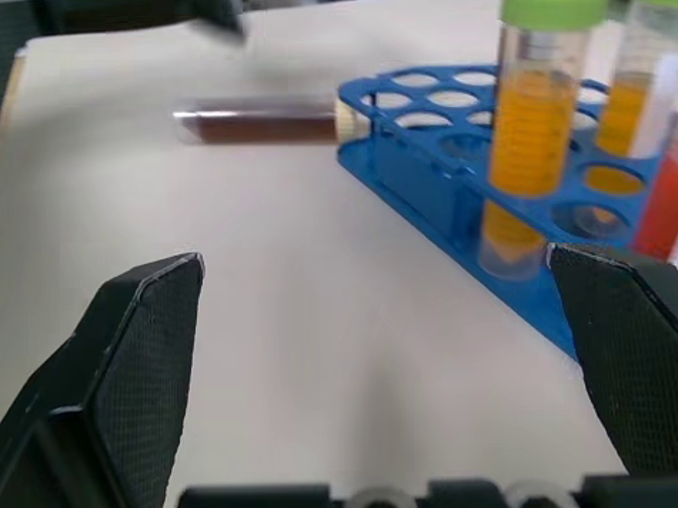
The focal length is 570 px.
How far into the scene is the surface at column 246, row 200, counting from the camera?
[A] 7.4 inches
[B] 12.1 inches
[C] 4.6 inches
[B]
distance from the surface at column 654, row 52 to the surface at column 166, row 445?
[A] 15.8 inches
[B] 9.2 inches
[B]
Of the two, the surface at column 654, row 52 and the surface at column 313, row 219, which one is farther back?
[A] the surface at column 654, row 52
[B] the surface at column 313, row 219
[B]
